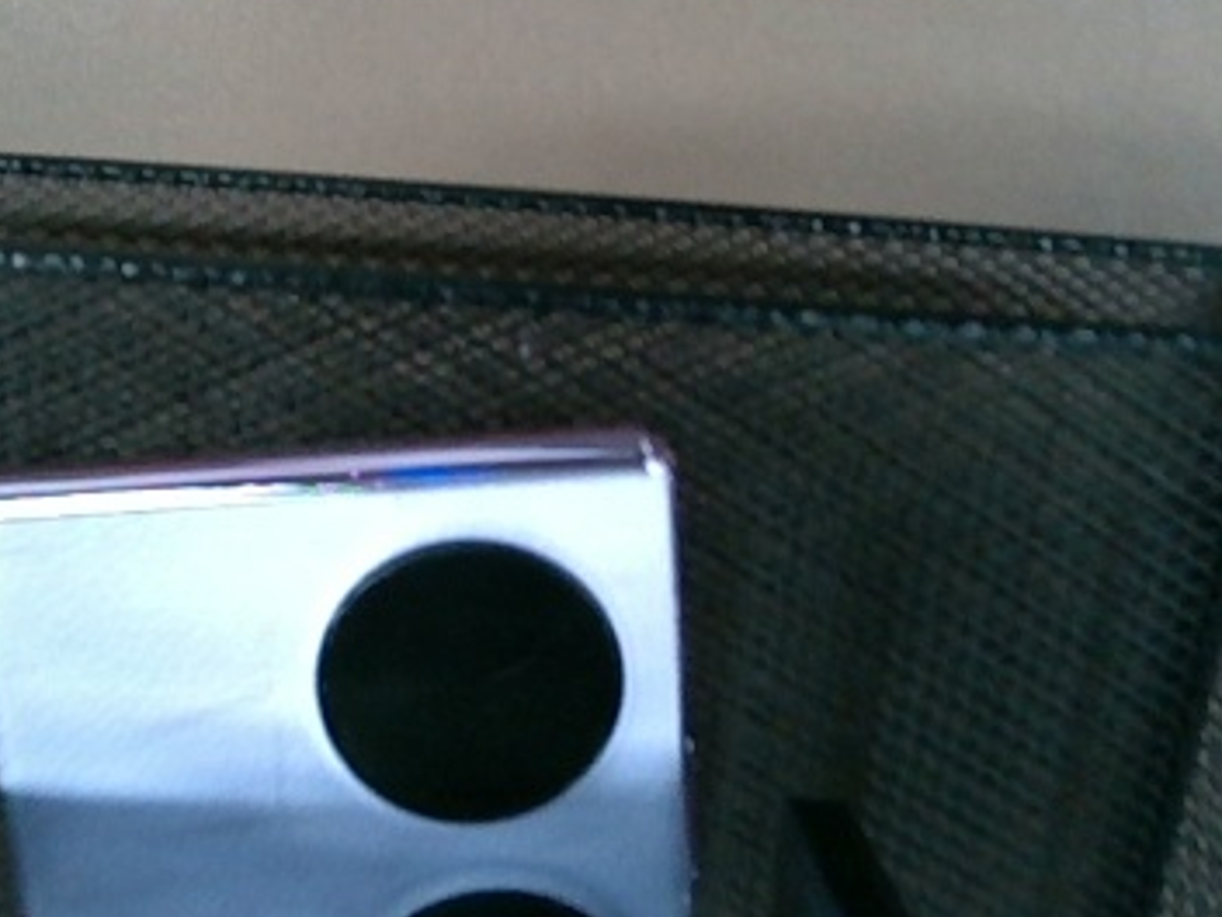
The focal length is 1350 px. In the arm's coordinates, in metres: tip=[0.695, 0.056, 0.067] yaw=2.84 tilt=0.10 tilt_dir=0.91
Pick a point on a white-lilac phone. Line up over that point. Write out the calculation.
White-lilac phone: pixel (335, 842)
Spot straight below the gripper: (396, 831)
Gap right in the picture: about -0.004 m
Gap up in the picture: about 0.010 m
Picture right, in the arm's axes = (cos(yaw), sin(yaw)) = (cos(2.84), sin(2.84)) = (-0.955, 0.297)
Picture up, in the arm's axes = (-sin(yaw), cos(yaw)) = (-0.297, -0.955)
Move = gap right * picture right + gap up * picture up = -0.004 * (-0.955, 0.297) + 0.010 * (-0.297, -0.955) = (0.001, -0.011) m
Goal = tip + move = (0.695, 0.056) + (0.001, -0.011) = (0.696, 0.045) m
Distance to move = sqrt(0.001^2 + (-0.011)^2) = 0.011 m
Already lined up (within 0.02 m)? 0.011 < 0.02, so yes
